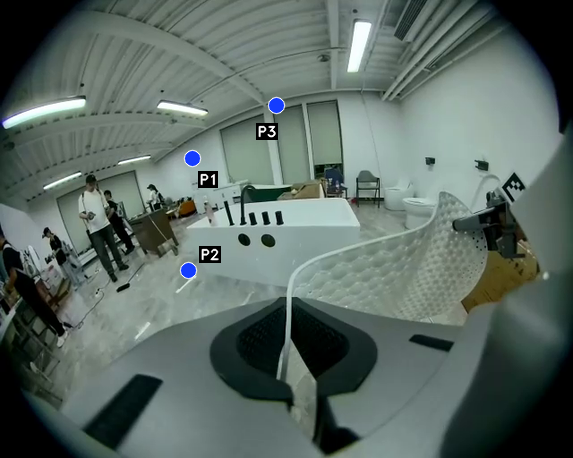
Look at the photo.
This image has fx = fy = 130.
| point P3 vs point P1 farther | point P1 |
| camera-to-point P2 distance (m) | 1.49 |
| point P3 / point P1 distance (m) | 3.54 |
